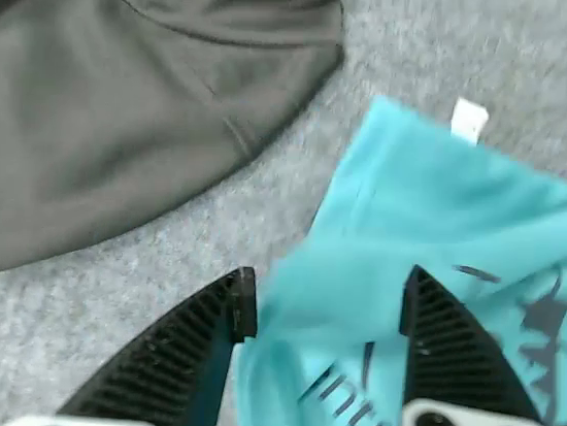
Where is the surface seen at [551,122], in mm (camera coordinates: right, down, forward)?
(114, -39, 202)

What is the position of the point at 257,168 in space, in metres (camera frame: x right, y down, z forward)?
(-0.011, -0.018, 0.193)

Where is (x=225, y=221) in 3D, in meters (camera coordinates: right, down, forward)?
(-0.024, 0.003, 0.192)

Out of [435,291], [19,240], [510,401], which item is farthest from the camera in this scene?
[19,240]

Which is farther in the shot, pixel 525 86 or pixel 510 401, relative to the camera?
pixel 525 86

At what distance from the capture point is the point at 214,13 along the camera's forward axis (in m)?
0.191

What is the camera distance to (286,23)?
0.193 m

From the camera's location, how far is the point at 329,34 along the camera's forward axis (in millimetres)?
195

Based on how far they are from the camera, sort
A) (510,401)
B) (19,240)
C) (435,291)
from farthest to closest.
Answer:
(19,240) → (435,291) → (510,401)

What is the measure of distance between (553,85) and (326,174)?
105 mm

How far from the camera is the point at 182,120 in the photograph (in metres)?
0.190

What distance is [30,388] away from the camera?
18.4 centimetres

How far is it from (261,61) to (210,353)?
131 millimetres

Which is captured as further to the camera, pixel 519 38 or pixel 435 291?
pixel 519 38

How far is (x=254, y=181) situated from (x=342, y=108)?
0.048 meters

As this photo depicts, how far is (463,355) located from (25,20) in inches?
7.78

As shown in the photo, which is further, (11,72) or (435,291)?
(11,72)

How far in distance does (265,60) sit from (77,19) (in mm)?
78

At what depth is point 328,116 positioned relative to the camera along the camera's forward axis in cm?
19.5

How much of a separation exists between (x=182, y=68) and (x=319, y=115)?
59 mm

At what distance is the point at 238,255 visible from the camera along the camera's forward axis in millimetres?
192

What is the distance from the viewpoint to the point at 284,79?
19.4 centimetres

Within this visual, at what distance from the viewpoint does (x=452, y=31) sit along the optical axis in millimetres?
199
